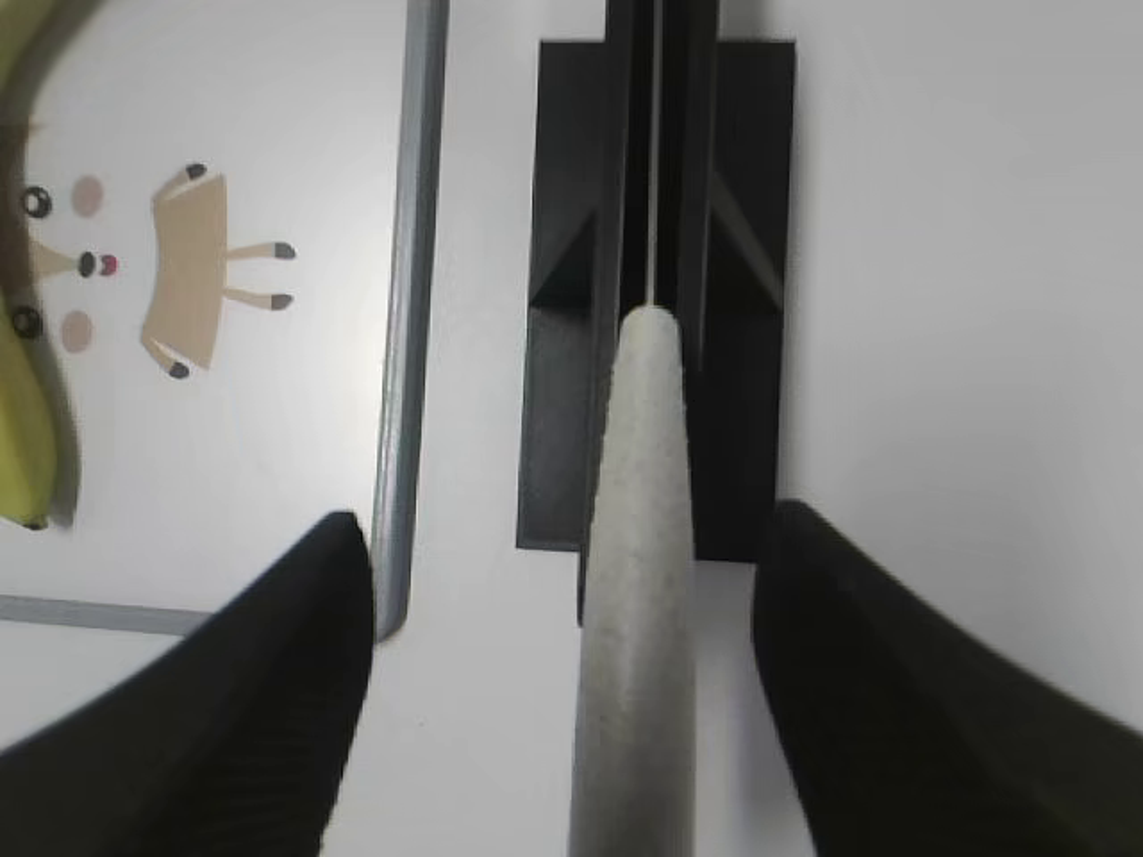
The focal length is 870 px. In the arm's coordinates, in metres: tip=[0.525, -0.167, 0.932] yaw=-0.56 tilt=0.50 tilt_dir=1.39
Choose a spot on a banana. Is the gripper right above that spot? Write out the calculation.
Banana: at (29, 459)
Where the gripper would land: (580, 565)
Error right in the image ≈ -0.181 m
Error up in the image ≈ 0.013 m
Image right, in the arm's axes = (cos(yaw), sin(yaw)) = (cos(-0.56), sin(-0.56)) = (0.847, -0.531)
Image up, in the arm's axes = (-sin(yaw), cos(yaw)) = (0.531, 0.847)
Move = error right × image right + error up × image up = -0.181 × (0.847, -0.531) + 0.013 × (0.531, 0.847) = (-0.146, 0.107) m
Target = tip + move = (0.525, -0.167) + (-0.146, 0.107) = (0.379, -0.060) m
Length of the move = √((-0.146)² + 0.107²) = 0.181 m
Lined up (within 0.02 m)? 0.181 ≥ 0.02, so no
